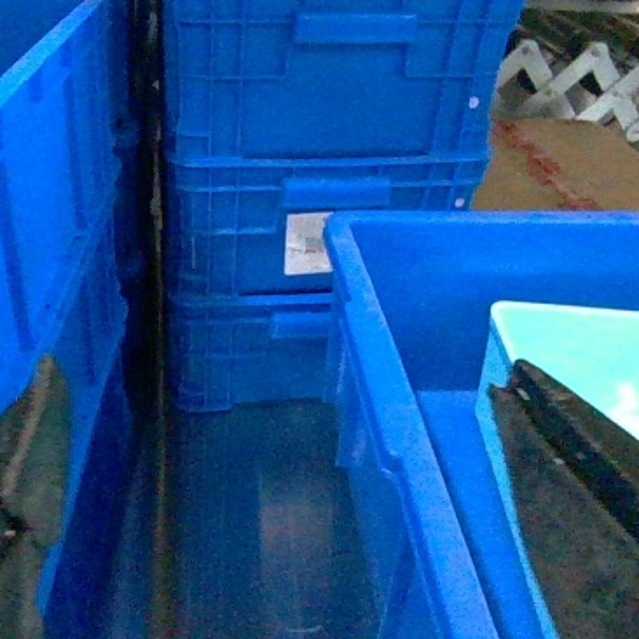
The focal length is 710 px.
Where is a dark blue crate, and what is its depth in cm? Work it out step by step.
Pixel: (281, 72)
Edges: (164, 41), (498, 64)
Size in pixels = √((498 - 164)² + (64 - 41)²) = 335 px
Physical size ≈ 30.6 cm
Depth = focal length × physical size / size in pixels = 710 × 30.6 / 335 = 64.9 cm
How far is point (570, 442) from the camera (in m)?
0.08
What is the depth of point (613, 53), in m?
1.15
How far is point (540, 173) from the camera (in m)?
0.97
